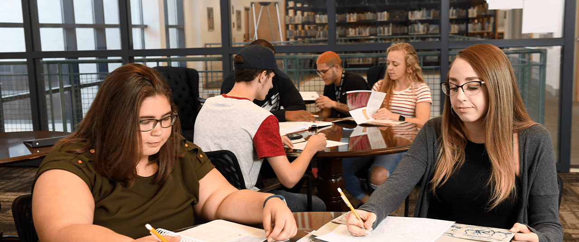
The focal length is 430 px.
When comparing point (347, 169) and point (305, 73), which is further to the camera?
point (305, 73)

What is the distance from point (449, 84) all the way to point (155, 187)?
970 mm

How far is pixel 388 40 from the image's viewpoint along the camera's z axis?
14.0ft

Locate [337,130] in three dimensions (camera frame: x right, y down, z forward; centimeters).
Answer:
(30, 6, 268)

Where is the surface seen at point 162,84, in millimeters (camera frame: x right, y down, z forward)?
(-374, -106, 1269)

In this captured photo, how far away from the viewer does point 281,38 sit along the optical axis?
4.50m

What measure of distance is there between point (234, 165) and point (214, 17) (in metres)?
3.11

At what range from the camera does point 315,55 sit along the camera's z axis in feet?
14.5

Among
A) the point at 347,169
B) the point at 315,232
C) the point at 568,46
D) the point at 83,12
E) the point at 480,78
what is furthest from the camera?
the point at 83,12

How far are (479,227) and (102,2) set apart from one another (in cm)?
469

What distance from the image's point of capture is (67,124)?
5.00m

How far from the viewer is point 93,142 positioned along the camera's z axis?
1200 millimetres

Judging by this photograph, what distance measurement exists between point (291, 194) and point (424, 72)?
2.62 meters

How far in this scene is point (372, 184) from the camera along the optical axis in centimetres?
274

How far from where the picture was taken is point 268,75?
84.9 inches

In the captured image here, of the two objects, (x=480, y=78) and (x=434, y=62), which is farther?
(x=434, y=62)

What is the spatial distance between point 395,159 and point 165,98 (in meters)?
1.83

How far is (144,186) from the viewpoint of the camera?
49.4 inches

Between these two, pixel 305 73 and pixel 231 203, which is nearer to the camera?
pixel 231 203

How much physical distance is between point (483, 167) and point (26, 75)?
5.10 meters

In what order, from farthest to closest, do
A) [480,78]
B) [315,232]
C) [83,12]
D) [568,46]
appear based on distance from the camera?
1. [83,12]
2. [568,46]
3. [480,78]
4. [315,232]

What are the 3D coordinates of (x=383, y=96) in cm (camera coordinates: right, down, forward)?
(61, -16, 280)

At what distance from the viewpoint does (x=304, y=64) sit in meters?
4.48
